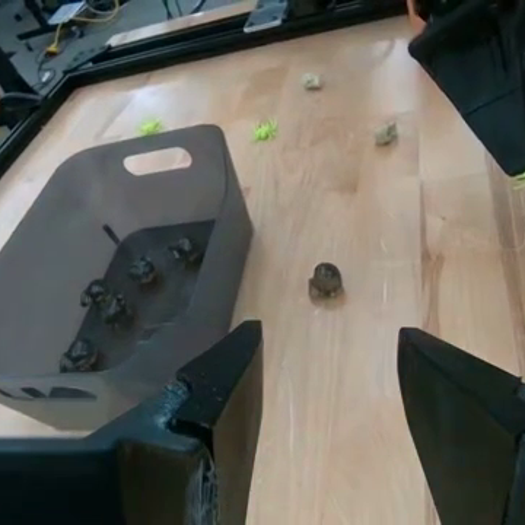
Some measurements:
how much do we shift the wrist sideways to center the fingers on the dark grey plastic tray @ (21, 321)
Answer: Compared with the fingertips, the dark grey plastic tray @ (21, 321) sits off to the side by 0.180m left.
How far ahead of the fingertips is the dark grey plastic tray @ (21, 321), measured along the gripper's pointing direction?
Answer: Looking down the gripper's axis, the fingertips are behind the dark grey plastic tray @ (21, 321) by 0.176m.
